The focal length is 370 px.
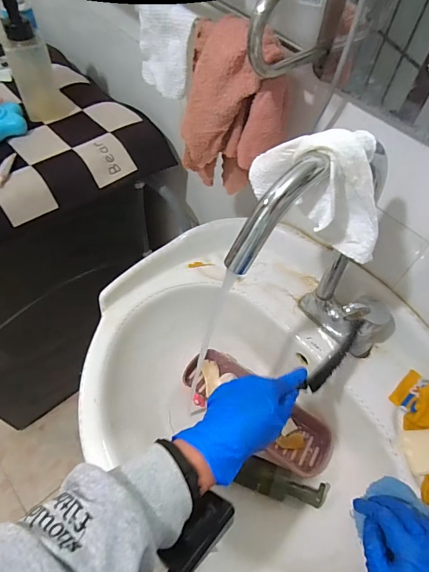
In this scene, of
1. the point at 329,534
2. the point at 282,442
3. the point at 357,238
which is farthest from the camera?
the point at 282,442

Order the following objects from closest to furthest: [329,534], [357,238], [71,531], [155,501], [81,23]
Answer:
[71,531], [155,501], [357,238], [329,534], [81,23]

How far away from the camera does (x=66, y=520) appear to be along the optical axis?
256mm

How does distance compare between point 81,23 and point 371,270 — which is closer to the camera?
point 371,270

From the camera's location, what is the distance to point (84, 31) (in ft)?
3.026

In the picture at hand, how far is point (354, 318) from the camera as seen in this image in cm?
49.5

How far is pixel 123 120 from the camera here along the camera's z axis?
28.87 inches

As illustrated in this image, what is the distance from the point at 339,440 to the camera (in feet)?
1.897

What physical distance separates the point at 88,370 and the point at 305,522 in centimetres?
38.0

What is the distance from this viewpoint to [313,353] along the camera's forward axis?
55.5cm

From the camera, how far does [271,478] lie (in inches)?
21.05

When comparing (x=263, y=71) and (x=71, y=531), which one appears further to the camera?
(x=263, y=71)

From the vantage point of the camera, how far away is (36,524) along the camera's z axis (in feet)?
0.837

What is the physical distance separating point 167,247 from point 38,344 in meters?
0.496

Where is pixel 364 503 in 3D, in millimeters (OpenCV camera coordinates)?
(172, 249, 426)

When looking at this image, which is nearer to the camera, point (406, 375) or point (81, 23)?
point (406, 375)

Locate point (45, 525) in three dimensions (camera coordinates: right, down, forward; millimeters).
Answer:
(-115, 164, 254)

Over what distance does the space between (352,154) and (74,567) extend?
350 millimetres

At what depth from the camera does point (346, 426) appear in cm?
55.6

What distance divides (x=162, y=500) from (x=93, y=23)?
3.565ft

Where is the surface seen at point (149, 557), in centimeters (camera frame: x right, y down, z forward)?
(-4.6, 19.1, 26.2)

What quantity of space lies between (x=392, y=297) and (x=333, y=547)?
13.49 inches

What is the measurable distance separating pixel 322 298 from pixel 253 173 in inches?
10.38
